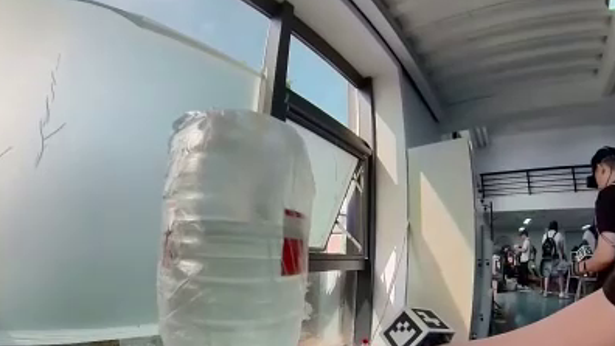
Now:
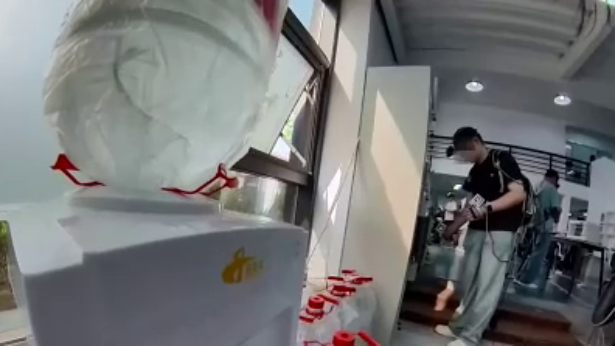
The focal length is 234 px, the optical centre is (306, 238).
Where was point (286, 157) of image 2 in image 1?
[342, 248]
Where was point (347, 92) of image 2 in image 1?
[391, 175]
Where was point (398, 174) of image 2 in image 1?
[449, 249]
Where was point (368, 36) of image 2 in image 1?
[403, 115]
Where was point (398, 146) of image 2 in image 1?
[446, 223]
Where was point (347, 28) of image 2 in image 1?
[382, 111]
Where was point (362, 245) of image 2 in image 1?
hidden
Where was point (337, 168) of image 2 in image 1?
[392, 250]
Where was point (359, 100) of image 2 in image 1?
[404, 182]
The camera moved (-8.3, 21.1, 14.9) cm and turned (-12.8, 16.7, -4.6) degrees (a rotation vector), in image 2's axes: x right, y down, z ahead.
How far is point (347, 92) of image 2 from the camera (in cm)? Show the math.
Match in image 1: (391, 175)
Lens distortion: too large to triangulate
Depth ≈ 142.2 cm
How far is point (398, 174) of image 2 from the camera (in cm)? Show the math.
Match in image 1: (449, 249)
Lens distortion: too large to triangulate
Depth ≈ 133.4 cm
